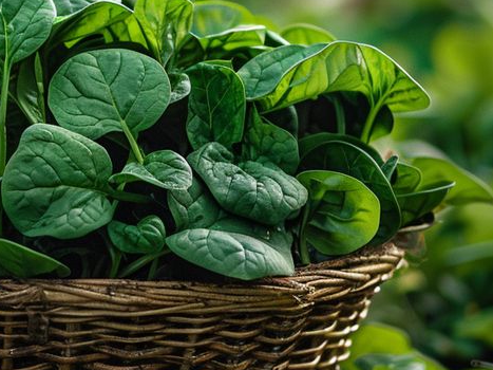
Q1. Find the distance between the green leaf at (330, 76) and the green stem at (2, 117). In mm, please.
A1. about 125 mm

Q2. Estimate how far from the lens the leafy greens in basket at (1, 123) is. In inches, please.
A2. about 18.0 in

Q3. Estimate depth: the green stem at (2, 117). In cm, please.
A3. about 45.7 cm

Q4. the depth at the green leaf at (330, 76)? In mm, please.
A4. about 466 mm

